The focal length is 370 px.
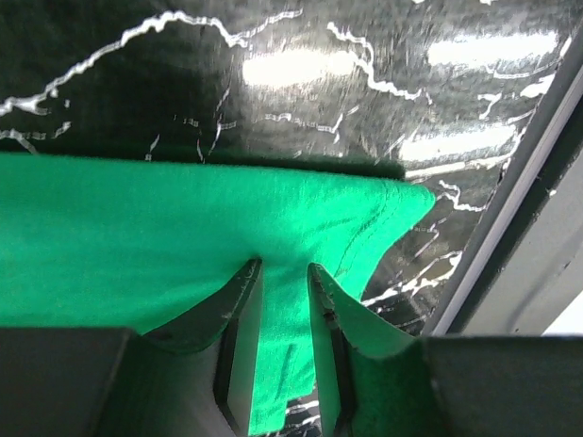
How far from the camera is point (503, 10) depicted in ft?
0.382

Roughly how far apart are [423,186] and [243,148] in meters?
0.084

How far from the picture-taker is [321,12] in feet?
0.320

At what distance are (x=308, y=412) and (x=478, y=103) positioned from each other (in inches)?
10.17

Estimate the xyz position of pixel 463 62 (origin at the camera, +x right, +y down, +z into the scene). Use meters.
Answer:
(0.058, -0.053, 0.124)

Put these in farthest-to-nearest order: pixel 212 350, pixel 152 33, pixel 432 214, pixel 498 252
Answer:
pixel 498 252 → pixel 432 214 → pixel 152 33 → pixel 212 350

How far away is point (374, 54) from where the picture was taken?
11.1cm

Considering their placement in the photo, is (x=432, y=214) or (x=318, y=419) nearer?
(x=432, y=214)

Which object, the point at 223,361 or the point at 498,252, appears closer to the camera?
the point at 223,361

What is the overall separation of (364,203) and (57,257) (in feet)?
0.344

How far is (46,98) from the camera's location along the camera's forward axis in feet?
0.288

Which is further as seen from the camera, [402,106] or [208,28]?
[402,106]

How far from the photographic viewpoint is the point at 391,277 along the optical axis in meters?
0.199

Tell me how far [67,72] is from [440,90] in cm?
11.3

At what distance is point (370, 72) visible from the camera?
0.114 m

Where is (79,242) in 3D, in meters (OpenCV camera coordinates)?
(-0.064, 0.007, 0.111)

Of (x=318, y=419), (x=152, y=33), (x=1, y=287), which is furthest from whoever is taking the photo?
(x=318, y=419)

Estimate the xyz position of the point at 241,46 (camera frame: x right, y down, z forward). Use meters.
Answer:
(-0.013, -0.045, 0.096)

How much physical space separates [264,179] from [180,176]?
0.087 ft

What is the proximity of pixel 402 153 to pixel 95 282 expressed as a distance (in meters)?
0.120

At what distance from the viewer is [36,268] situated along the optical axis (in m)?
0.112

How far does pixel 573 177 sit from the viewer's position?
19.5cm

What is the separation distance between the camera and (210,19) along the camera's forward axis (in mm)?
90
